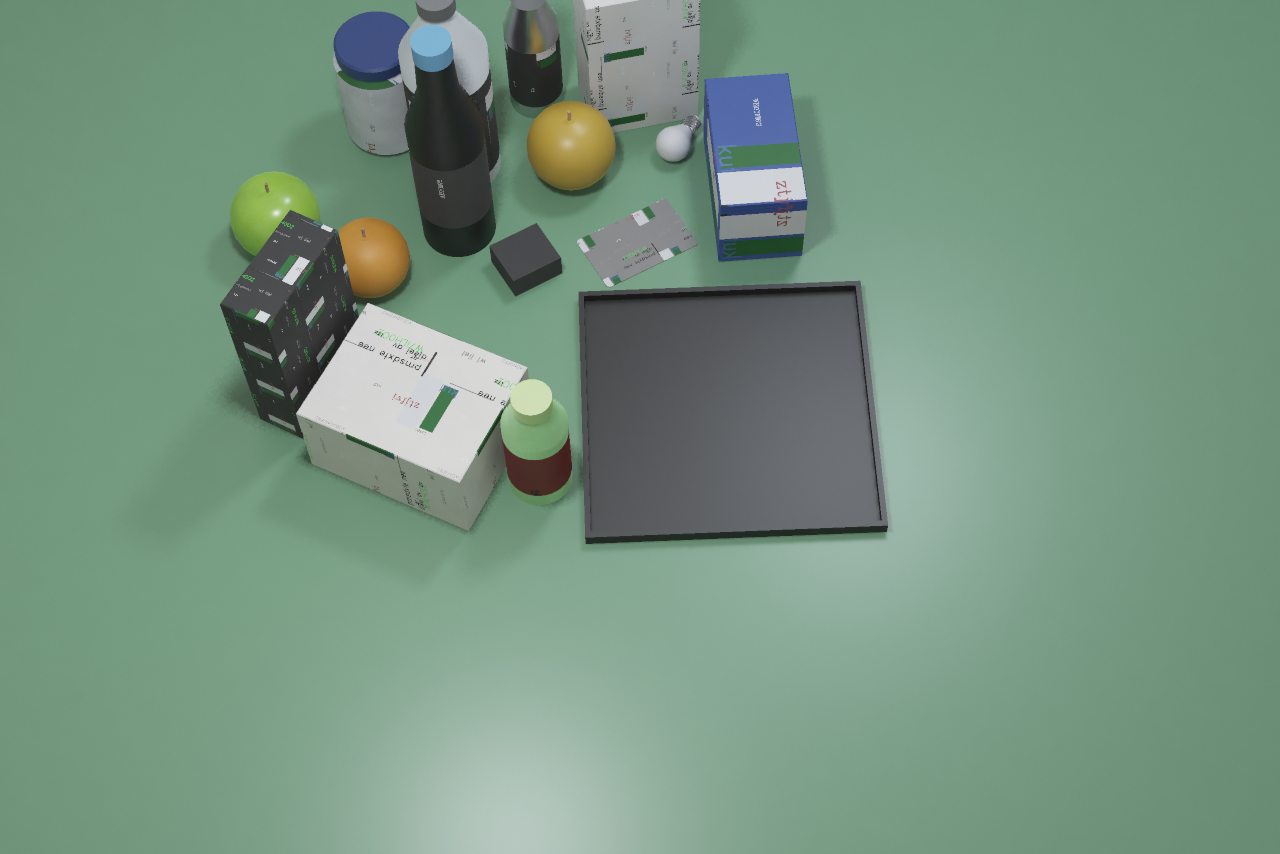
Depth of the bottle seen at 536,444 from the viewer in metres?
roughly 1.43 metres
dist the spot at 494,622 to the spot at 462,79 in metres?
roughly 0.42 metres
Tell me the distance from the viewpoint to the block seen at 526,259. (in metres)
roughly 1.60 metres
